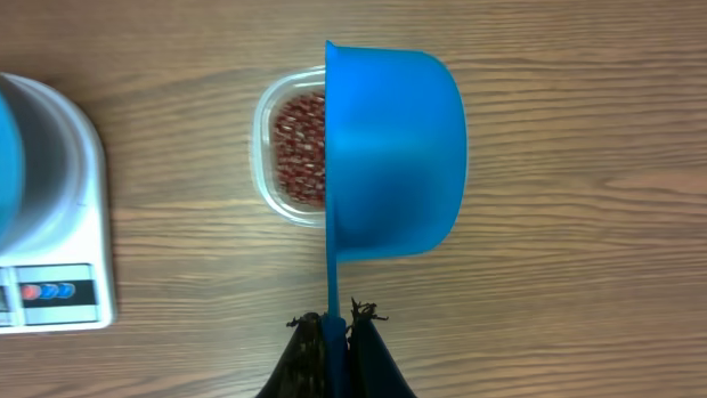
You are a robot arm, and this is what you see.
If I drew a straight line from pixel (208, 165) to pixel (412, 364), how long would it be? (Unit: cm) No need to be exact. 27 centimeters
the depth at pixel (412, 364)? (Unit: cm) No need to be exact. 36 centimeters
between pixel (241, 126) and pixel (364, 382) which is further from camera Pixel (241, 126)
